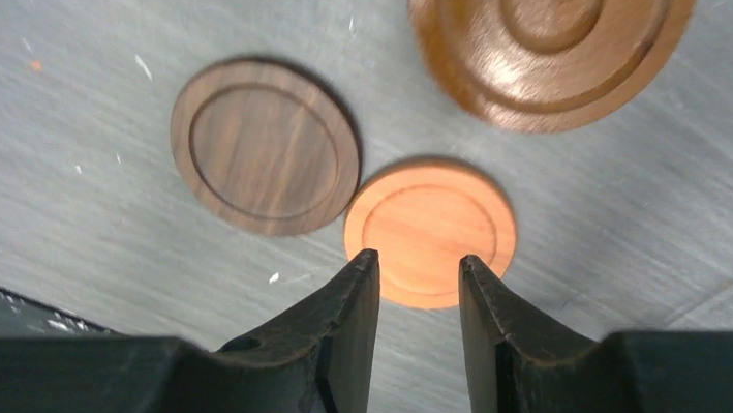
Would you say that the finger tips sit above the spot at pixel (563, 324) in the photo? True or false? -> true
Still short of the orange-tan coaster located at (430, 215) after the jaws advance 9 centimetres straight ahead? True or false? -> false
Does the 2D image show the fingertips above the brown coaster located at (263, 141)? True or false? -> false
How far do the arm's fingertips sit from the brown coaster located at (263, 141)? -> about 4.1 inches
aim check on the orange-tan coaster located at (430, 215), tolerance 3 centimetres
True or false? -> false
